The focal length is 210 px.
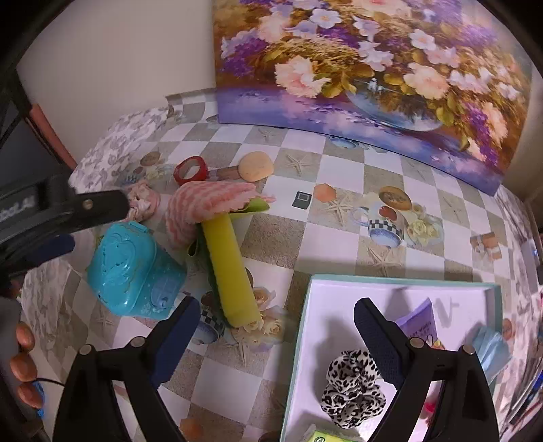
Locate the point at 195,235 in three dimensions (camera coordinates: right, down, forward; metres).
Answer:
(-0.076, -0.004, 0.187)

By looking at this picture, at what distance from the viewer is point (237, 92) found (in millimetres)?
297

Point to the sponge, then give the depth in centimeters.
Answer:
(230, 272), 15.5 centimeters

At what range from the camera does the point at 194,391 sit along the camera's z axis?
172 mm

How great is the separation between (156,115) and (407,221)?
607 millimetres

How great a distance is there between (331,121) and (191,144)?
25.3 cm

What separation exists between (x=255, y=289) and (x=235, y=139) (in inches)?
10.11

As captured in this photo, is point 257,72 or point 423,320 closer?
point 423,320

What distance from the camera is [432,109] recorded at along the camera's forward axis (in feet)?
0.69

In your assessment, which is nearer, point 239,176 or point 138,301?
point 138,301

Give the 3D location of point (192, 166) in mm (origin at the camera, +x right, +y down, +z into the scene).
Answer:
(-136, -119, 309)

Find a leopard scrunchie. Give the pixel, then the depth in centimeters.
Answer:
(353, 388), 14.1 centimeters

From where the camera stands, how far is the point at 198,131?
353 mm

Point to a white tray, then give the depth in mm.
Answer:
(342, 292), 208 mm

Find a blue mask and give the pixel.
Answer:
[492, 350]

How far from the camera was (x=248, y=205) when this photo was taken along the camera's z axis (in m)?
0.19

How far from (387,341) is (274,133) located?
343mm

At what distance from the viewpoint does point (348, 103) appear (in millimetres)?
264

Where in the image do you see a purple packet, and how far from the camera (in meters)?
(420, 323), 0.156 meters

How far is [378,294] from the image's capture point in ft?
0.67

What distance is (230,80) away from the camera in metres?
0.28

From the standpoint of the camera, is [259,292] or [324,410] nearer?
[324,410]
